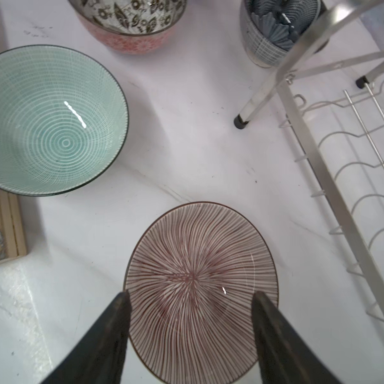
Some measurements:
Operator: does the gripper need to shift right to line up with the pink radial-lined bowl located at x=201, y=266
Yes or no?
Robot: yes
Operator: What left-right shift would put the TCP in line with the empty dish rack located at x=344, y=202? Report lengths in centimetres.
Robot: 12.0 centimeters right
